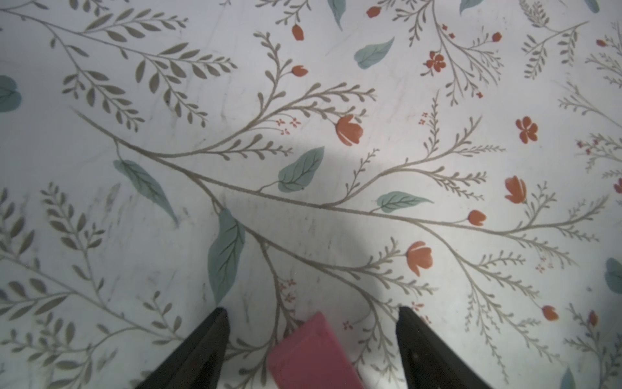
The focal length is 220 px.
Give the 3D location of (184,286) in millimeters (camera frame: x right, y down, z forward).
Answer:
(-57, 39, 98)

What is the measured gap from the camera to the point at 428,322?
109 mm

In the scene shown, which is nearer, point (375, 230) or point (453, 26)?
point (375, 230)

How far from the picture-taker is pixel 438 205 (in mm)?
121

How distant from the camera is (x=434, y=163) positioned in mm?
125

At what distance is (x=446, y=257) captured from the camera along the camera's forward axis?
0.382 feet

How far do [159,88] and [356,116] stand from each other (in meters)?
0.10

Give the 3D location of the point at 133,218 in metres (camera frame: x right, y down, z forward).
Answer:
(-0.081, 0.011, 0.099)

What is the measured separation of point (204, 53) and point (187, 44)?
1.0 cm

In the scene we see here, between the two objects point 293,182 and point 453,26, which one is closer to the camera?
point 293,182

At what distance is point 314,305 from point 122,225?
0.09 meters

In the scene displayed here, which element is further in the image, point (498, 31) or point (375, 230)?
point (498, 31)

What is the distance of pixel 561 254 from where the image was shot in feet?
0.41

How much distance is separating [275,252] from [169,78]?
100mm

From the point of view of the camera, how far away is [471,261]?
0.386 feet

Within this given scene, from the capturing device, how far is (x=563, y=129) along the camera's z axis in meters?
0.14

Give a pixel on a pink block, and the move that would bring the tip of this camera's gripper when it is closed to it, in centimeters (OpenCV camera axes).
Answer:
(311, 357), offset (0.0, 1.0, -0.8)

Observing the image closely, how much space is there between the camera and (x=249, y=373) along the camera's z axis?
0.10m
